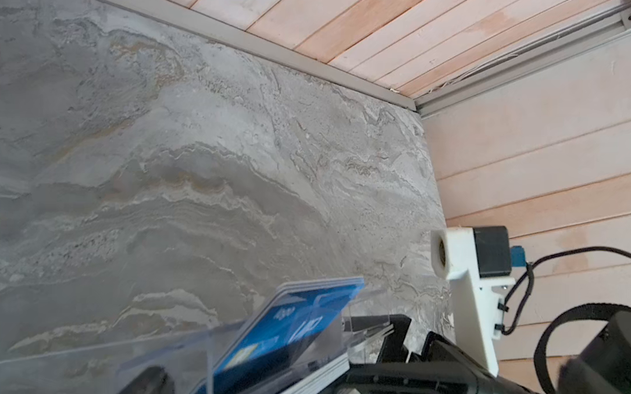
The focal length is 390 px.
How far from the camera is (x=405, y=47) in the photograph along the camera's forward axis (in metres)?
0.517

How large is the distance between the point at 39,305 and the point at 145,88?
13.9 centimetres

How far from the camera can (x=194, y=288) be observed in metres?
0.282

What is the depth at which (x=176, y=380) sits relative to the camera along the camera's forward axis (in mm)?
252

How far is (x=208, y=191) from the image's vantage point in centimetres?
30.5

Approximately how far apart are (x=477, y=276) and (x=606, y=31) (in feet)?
1.687

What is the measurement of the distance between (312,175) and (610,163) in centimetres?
48.6

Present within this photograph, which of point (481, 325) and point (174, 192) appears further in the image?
point (174, 192)

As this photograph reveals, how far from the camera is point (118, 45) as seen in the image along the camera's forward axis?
276mm

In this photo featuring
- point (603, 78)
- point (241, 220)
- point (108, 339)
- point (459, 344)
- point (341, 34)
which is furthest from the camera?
point (603, 78)

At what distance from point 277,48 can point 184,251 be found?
242mm

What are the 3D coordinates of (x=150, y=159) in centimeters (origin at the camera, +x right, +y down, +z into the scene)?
(-10.8, -2.5, 27.6)

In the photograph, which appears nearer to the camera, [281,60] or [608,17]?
[281,60]

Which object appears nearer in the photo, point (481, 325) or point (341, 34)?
point (481, 325)

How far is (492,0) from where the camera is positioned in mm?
451

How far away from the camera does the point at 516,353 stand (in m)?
0.662

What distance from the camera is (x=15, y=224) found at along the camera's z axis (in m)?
0.217

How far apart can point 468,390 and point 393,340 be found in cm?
12.0

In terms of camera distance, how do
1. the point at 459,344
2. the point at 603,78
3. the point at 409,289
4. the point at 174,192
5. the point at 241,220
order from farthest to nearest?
the point at 603,78
the point at 409,289
the point at 241,220
the point at 174,192
the point at 459,344

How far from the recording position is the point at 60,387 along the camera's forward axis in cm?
21.7

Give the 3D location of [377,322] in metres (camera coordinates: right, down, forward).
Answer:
(0.050, 0.091, 0.312)

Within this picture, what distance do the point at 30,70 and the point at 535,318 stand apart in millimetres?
716

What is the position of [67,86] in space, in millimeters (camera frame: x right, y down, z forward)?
(-145, -63, 247)
